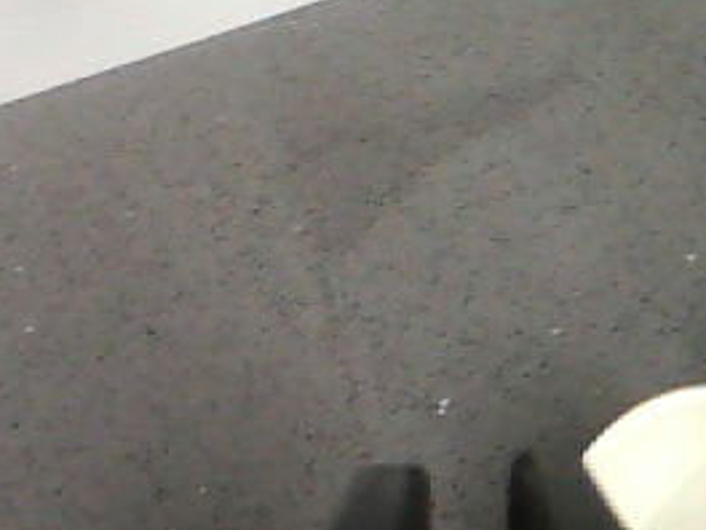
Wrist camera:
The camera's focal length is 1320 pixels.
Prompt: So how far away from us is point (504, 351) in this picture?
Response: I'd say 513 mm.

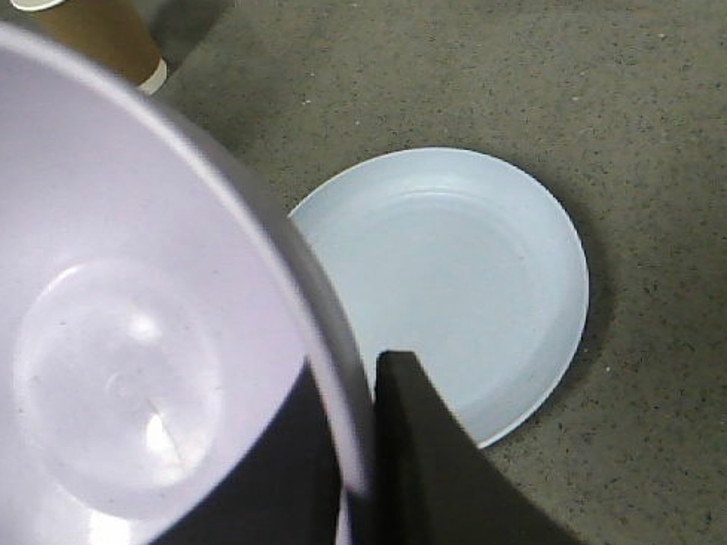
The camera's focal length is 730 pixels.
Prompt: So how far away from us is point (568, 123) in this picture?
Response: I'd say 530 mm.

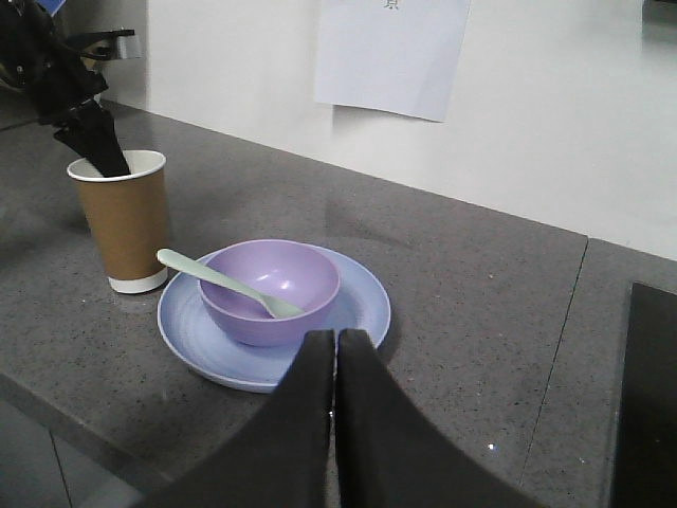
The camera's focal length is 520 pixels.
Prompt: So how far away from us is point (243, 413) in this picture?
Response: I'd say 434 mm.

